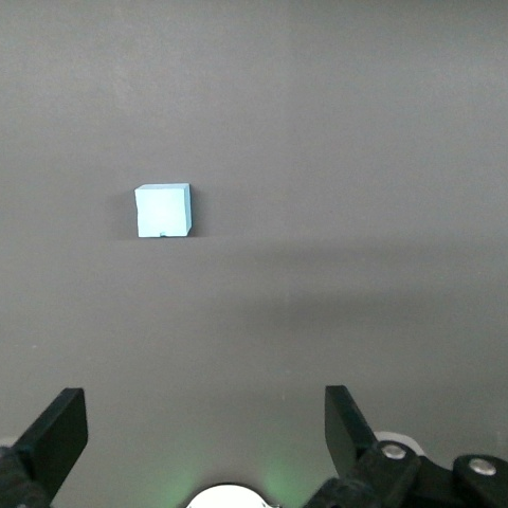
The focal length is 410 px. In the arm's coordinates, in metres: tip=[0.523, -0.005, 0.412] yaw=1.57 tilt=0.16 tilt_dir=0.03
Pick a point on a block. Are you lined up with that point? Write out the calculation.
Block: pixel (162, 203)
Going straight down, the gripper lands at: (224, 230)
Gap right in the picture ~ -0.073 m
Gap up in the picture ~ 0.046 m
Picture right, in the arm's axes = (cos(yaw), sin(yaw)) = (cos(1.57), sin(1.57)) = (0.001, 1.000)
Picture up, in the arm's axes = (-sin(yaw), cos(yaw)) = (-1.000, 0.001)
Move = gap right * picture right + gap up * picture up = -0.073 * (0.001, 1.000) + 0.046 * (-1.000, 0.001) = (-0.046, -0.073) m
Target = tip + move = (0.523, -0.005) + (-0.046, -0.073) = (0.477, -0.078) m
Length of the move = sqrt((-0.046)**2 + (-0.073)**2) = 0.086 m
Lined up (within 0.02 m)? 0.086 >= 0.02, so no
